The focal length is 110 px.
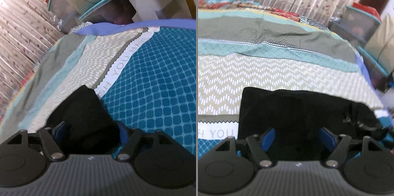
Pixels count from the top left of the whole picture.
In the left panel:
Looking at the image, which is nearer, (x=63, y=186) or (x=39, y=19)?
(x=63, y=186)

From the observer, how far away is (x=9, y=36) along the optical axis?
80.2 centimetres

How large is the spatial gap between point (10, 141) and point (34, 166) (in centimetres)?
3.7

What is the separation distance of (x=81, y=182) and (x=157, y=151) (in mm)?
46

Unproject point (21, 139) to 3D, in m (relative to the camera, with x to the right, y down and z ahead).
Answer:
(-0.061, 0.034, 0.070)

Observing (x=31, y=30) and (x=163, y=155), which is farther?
(x=31, y=30)

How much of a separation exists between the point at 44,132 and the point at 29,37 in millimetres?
1323

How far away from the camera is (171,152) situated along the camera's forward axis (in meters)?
0.052

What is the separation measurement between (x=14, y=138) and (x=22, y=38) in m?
1.332

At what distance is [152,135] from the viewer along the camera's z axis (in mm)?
77

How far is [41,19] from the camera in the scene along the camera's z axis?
3.005 ft

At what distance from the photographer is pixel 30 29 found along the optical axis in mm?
908

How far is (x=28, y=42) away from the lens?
0.959 meters

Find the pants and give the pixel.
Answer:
(83, 119)

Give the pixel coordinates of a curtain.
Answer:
[2, 45]

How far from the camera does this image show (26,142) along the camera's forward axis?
6.1cm

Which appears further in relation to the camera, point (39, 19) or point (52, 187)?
point (39, 19)

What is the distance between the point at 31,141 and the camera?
7.2cm

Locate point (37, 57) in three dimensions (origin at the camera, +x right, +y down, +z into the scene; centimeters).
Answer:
(-67.4, -45.5, 107.8)
